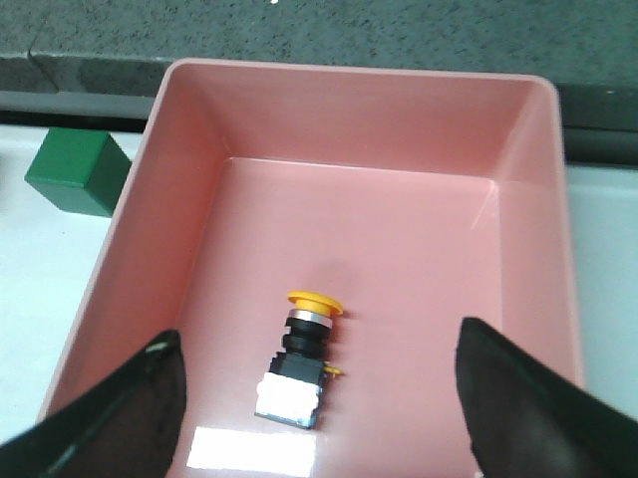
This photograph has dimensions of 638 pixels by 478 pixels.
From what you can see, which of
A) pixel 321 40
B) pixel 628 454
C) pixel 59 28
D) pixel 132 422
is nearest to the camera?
pixel 628 454

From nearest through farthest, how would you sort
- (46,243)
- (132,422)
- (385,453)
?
(132,422)
(385,453)
(46,243)

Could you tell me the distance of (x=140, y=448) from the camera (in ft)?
0.286

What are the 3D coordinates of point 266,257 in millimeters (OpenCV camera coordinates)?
(-36, 22, 356)

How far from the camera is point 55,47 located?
0.342m

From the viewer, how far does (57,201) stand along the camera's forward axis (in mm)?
378

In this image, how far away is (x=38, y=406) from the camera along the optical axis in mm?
327

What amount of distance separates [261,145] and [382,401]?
0.204m

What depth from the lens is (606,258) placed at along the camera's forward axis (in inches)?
13.48

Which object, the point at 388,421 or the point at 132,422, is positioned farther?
the point at 388,421

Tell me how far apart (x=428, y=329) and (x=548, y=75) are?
17.4 cm

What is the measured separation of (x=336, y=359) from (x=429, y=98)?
0.176 metres

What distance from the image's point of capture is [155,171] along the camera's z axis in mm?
297

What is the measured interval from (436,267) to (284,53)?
0.584 feet

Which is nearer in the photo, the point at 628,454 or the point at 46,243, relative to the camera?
the point at 628,454

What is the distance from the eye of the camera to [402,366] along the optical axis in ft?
1.029

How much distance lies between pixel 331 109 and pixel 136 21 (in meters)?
0.154

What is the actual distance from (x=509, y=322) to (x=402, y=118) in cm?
14.7

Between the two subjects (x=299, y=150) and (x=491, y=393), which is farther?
(x=299, y=150)

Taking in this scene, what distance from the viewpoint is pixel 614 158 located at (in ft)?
1.213

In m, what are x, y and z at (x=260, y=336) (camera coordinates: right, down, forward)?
(-0.037, 0.073, 0.329)

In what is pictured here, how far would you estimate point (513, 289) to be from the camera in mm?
310

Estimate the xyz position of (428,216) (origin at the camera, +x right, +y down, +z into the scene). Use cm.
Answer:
(8.3, -0.8, 36.2)
